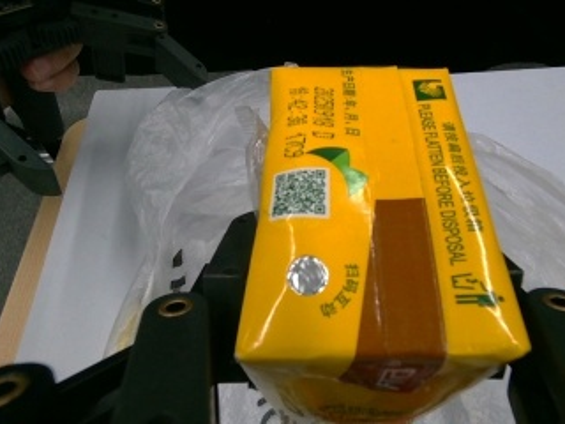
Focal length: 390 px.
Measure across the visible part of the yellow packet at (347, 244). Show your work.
Actual size ≈ 4.6 cm
Opposite edges: (255, 244), (498, 244)
Size in the image = 498 - 255 = 243 px
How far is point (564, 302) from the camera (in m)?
0.073
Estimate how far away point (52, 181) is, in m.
0.167
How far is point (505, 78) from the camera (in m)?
0.357
